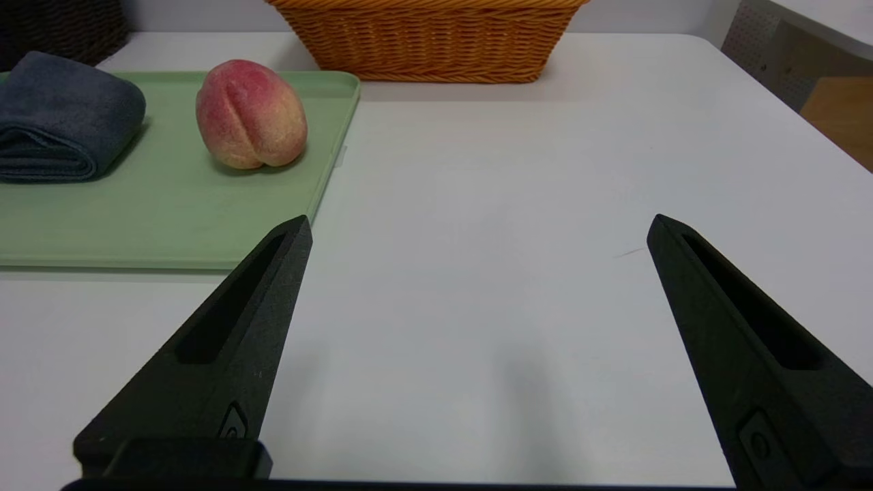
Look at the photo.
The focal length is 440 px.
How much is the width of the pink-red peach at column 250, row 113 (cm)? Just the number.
7.0
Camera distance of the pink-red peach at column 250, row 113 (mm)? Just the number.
287
